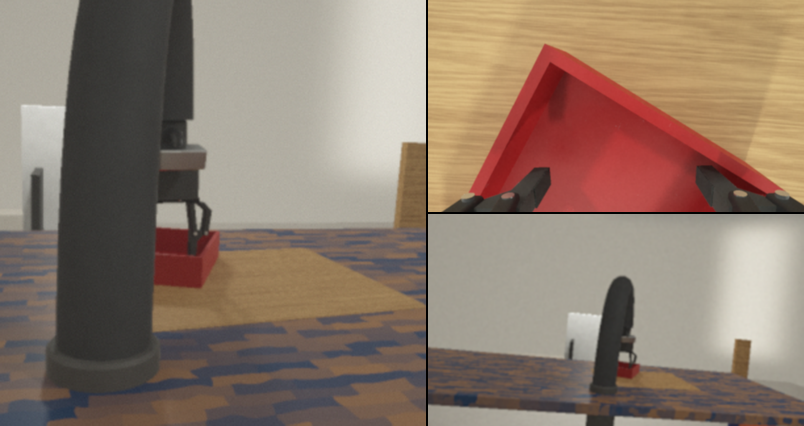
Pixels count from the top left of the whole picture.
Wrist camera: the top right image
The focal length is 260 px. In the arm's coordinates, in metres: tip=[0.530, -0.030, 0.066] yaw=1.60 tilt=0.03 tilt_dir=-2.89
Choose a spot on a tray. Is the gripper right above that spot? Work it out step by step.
Tray: at (607, 164)
Where the gripper would land: (622, 164)
Error right in the image ≈ -0.009 m
Error up in the image ≈ 0.000 m
Image right, in the arm's axes = (cos(yaw), sin(yaw)) = (cos(1.60), sin(1.60)) = (-0.029, 1.000)
Image up, in the arm's axes = (-sin(yaw), cos(yaw)) = (-1.000, -0.029)
Move = error right × image right + error up × image up = -0.009 × (-0.029, 1.000) + 0.000 × (-1.000, -0.029) = (0.000, -0.009) m
Target = tip + move = (0.530, -0.030) + (0.000, -0.009) = (0.530, -0.039) m
Distance to move = √(0.000² + (-0.009)²) = 0.009 m
Lined up (within 0.02 m)? 0.009 < 0.02, so yes
